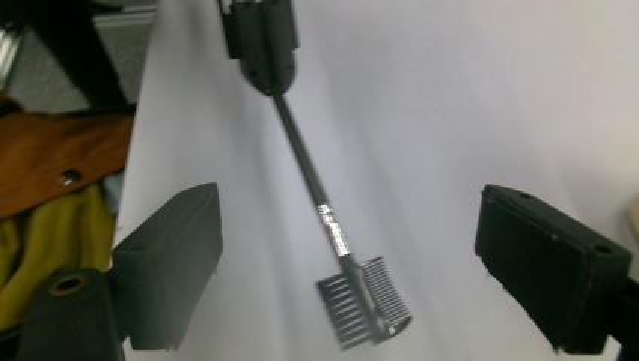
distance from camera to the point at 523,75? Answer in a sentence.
Looking through the camera, the point at 523,75 is about 25.6 cm away.
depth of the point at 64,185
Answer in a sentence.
From where the picture was taken, the point at 64,185 is about 26.0 cm away.
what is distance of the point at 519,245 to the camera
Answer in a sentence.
Relative to the camera, the point at 519,245 sits at a depth of 8.0 cm.
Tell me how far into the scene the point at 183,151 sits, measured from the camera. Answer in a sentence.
The camera is separated from the point at 183,151 by 22.5 cm.
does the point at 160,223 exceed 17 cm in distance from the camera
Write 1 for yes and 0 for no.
0
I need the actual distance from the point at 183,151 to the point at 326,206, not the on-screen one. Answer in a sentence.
distance from the point at 183,151 to the point at 326,206 is roughly 14.4 cm
